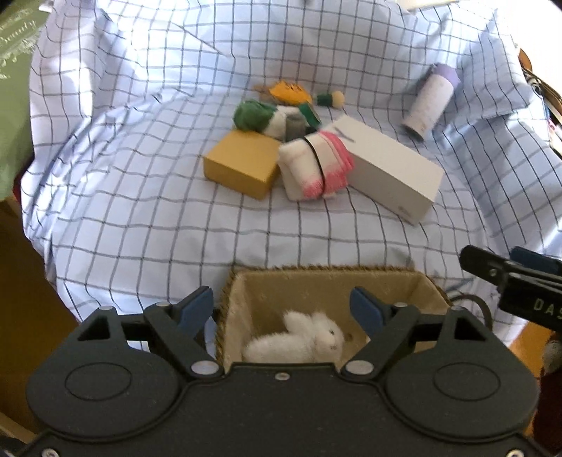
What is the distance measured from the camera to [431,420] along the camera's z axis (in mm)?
37

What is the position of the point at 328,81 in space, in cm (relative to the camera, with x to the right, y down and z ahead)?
(9.3, -30.7, 47.5)

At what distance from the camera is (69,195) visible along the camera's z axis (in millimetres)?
272

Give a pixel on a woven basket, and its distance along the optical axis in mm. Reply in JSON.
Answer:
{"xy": [242, 291], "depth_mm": 238}

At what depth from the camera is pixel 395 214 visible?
332 mm

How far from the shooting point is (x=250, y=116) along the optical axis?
33.1 cm

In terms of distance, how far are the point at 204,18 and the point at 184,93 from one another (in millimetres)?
158

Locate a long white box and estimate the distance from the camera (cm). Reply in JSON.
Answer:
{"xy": [390, 168], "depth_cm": 30.7}

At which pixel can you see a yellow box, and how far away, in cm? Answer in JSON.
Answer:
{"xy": [242, 163], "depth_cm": 30.3}

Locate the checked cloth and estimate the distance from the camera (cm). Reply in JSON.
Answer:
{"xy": [140, 197], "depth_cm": 29.1}

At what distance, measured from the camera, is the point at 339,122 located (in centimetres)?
36.0

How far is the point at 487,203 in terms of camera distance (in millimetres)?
355

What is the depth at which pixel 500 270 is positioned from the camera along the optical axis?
0.383 ft

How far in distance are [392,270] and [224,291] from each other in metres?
0.18

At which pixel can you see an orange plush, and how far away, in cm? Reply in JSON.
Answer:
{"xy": [288, 91], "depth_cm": 42.0}

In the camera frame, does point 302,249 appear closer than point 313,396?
No

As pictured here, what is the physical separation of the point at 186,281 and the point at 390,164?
0.920ft

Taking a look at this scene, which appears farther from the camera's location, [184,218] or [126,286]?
[184,218]

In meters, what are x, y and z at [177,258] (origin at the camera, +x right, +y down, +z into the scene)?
(-0.111, 0.029, 0.255)

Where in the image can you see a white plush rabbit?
[299,342]

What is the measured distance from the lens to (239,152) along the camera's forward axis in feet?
1.03

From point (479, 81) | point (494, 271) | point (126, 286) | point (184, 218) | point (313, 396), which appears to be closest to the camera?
point (313, 396)
